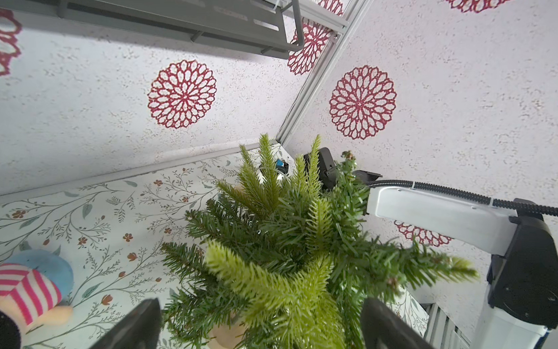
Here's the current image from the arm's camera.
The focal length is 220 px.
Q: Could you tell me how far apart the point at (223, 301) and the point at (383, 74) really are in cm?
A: 70.6 centimeters.
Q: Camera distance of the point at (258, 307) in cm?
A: 13.3 centimeters.
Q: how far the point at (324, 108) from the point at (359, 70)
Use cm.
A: 16.2 centimeters.
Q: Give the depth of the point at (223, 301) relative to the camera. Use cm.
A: 23.4 centimeters.
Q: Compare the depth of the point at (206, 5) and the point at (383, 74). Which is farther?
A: The point at (383, 74).
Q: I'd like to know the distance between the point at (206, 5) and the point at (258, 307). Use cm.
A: 38.3 centimeters.
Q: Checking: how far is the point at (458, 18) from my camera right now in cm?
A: 56.1 centimeters.
